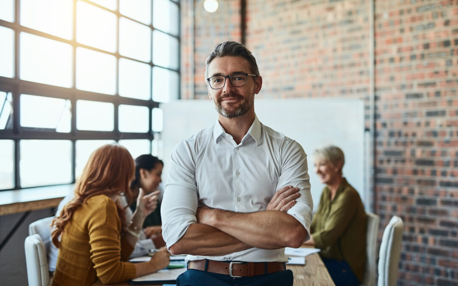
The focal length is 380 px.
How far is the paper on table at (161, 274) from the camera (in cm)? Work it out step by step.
Opposite edges: (131, 281), (186, 268)
Physical span ≈ 27.9 cm
Span in pixels = √((186 − 131)² + (281 − 268)²) = 57 px
Depth = focal length × physical span ÷ span in pixels = 380 × 27.9 ÷ 57 = 186.0 cm
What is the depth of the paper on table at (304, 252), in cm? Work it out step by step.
Opposite edges: (284, 250), (319, 251)
Physical span ≈ 22.0 cm
Span in pixels = √((319 − 284)² + (251 − 250)²) = 35 px
Depth = focal length × physical span ÷ span in pixels = 380 × 22.0 ÷ 35 = 238.9 cm
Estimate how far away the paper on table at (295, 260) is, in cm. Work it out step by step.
Opposite edges: (286, 263), (305, 263)
Physical span ≈ 10.6 cm
Span in pixels = 305 − 286 = 19 px
Depth = focal length × physical span ÷ span in pixels = 380 × 10.6 ÷ 19 = 212.0 cm
